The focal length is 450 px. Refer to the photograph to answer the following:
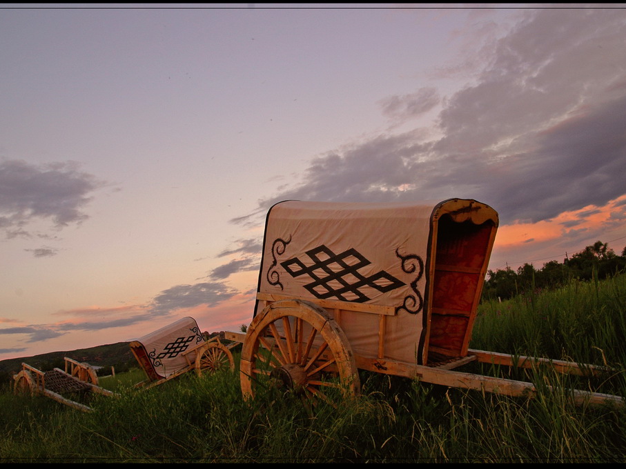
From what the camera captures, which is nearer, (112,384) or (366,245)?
(366,245)

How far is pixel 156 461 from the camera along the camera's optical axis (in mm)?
3559

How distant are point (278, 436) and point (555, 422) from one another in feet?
6.44

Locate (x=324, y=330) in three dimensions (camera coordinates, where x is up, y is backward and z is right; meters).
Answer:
(-0.88, -4.15, 0.11)

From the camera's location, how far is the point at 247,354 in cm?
485

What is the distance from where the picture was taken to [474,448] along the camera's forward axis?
330cm

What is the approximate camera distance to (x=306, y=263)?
498cm

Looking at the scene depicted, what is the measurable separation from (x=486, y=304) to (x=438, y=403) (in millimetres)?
5793

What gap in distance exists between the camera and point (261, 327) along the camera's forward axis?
4829 mm

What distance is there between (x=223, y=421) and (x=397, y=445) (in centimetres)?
163

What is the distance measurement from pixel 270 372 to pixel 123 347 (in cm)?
2032

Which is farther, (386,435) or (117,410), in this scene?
(117,410)

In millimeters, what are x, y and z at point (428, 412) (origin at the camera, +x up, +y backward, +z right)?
(-1541, -3873, 995)

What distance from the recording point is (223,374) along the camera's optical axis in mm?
6735

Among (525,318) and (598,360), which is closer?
(598,360)

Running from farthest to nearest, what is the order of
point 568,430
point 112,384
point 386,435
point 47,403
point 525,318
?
point 112,384 > point 47,403 > point 525,318 > point 386,435 > point 568,430

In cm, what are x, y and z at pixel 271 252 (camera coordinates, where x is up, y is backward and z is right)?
(-21, -535, -49)

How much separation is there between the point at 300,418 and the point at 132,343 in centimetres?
817

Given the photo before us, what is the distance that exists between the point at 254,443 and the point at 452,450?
65.2 inches

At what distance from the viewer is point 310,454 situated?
3.37 m

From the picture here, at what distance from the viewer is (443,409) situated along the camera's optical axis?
4.16 m

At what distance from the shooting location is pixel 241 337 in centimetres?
544

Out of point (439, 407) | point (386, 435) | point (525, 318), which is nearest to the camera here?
point (386, 435)
